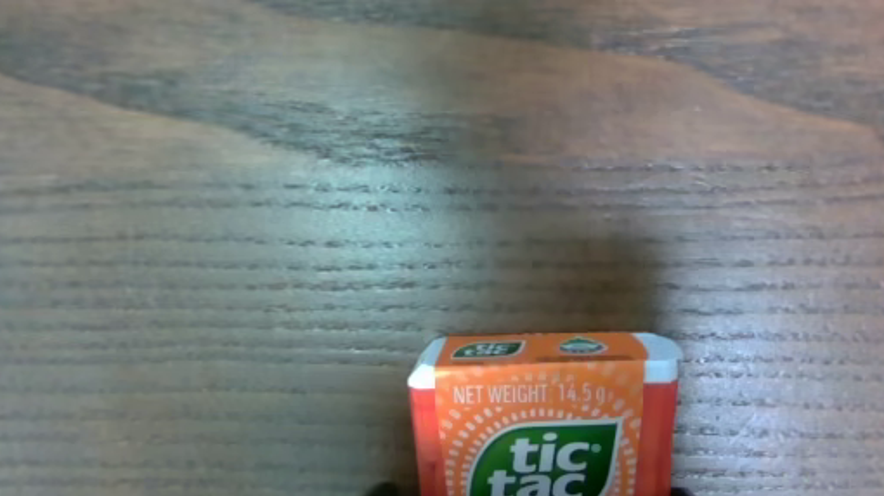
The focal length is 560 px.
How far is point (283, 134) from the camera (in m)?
0.086
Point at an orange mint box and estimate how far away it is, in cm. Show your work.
Location: (541, 406)
Edge pixels: (420, 478), (669, 478)
Size in the image = 669 - 420 = 249 px
Physical size ~ 3.5 cm
Depth = focal length * physical size / size in the image = 560 * 3.5 / 249 = 7.9 cm
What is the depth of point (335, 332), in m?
0.092
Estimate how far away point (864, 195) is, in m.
0.088
